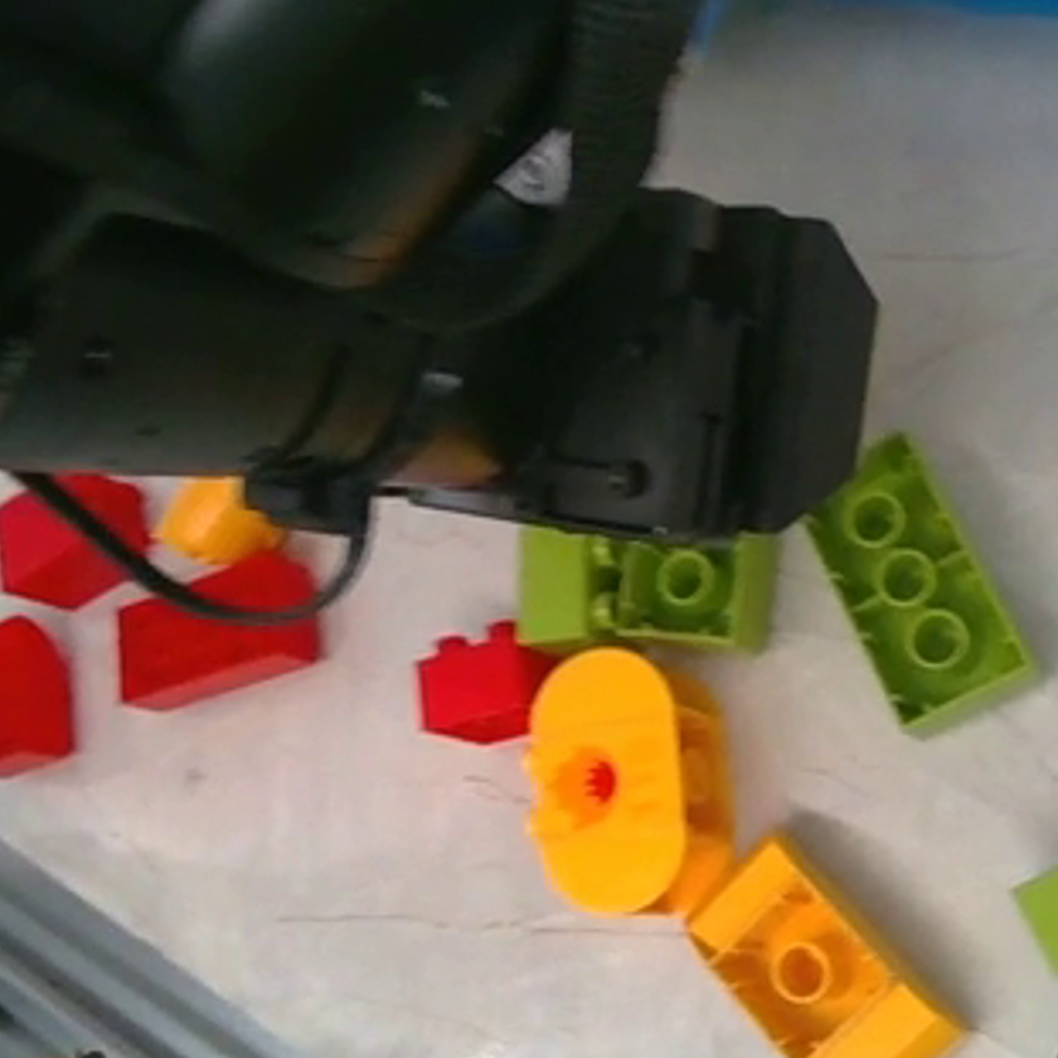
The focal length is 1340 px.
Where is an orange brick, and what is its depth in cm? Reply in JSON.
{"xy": [828, 978], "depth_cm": 29.2}
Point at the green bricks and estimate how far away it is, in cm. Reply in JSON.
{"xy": [920, 580], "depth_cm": 30.3}
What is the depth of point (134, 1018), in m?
0.415
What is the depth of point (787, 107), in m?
0.365
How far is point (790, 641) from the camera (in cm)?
33.3
